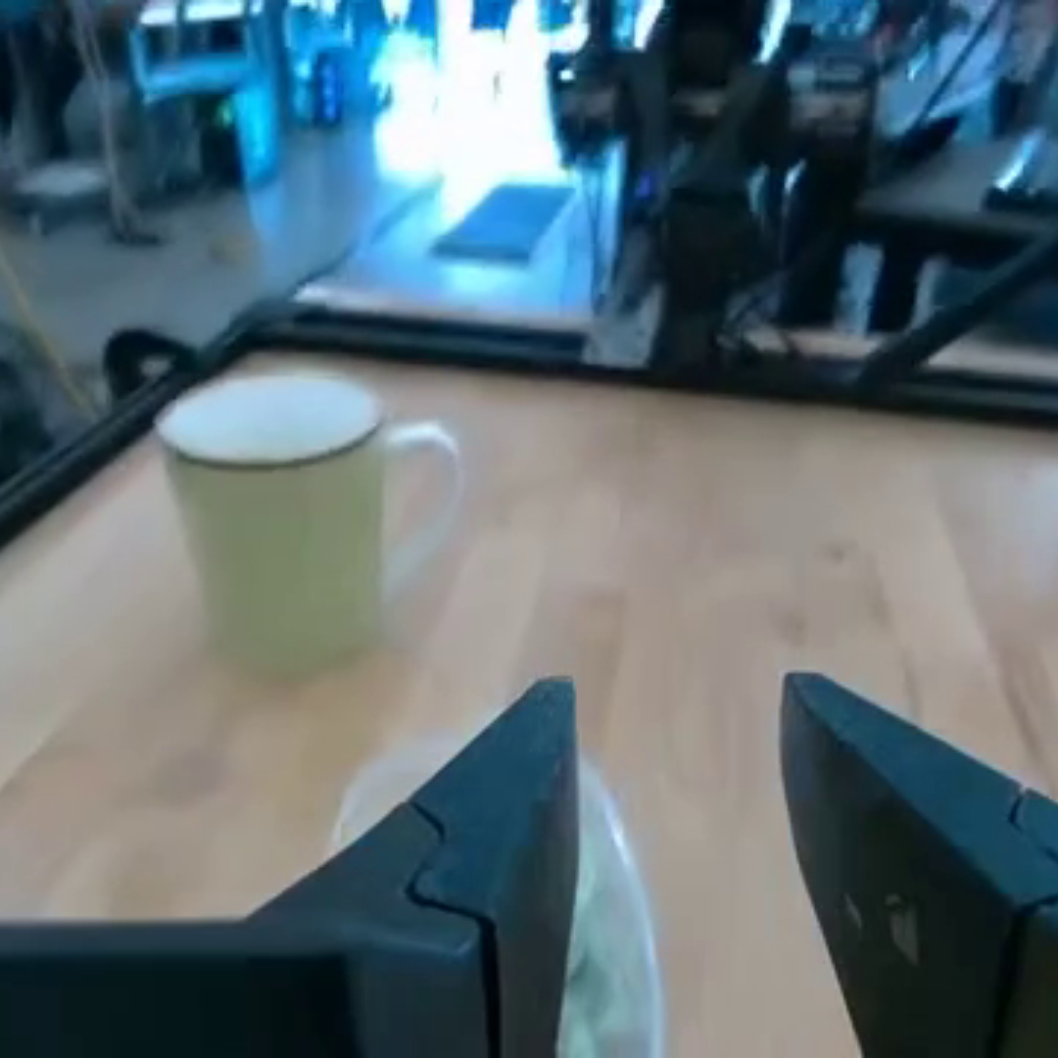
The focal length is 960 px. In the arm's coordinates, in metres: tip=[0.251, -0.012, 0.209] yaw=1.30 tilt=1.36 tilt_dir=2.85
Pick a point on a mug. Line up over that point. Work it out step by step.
Mug: pixel (277, 439)
Spot straight below the gripper: below the picture
Error right in the picture ≈ -0.132 m
Error up in the picture ≈ 0.278 m
Picture right, in the arm's axes = (cos(yaw), sin(yaw)) = (cos(1.30), sin(1.30)) = (0.267, 0.964)
Picture up, in the arm's axes = (-sin(yaw), cos(yaw)) = (-0.964, 0.267)
Move = error right * picture right + error up * picture up = -0.132 * (0.267, 0.964) + 0.278 * (-0.964, 0.267) = (-0.303, -0.053) m
New position = tip + move = (0.251, -0.012) + (-0.303, -0.053) = (-0.052, -0.065) m
Length of the move = sqrt((-0.303)^2 + (-0.053)^2) = 0.308 m
Lined up before moving (within 0.02 m)? 0.308 >= 0.02, so no
